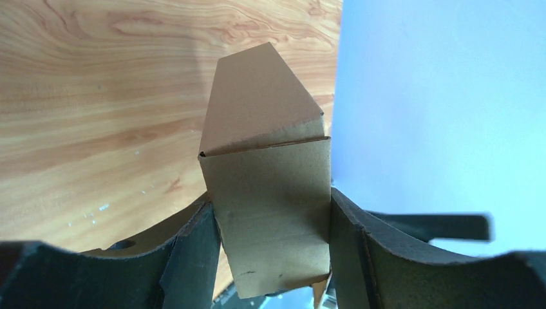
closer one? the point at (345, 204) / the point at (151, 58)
It's the point at (345, 204).

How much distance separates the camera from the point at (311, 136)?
Looks like 0.106 meters.

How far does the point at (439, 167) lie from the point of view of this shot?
Roughly 0.680 meters from the viewpoint.

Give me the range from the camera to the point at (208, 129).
It's 0.114 meters away.

